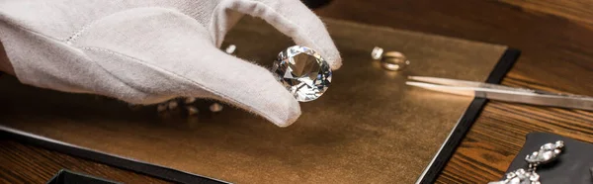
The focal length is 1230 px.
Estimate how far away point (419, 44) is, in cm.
101.7
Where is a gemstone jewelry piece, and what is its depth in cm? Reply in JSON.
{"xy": [302, 72], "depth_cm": 80.2}
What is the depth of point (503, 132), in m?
0.88
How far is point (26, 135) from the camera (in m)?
0.90
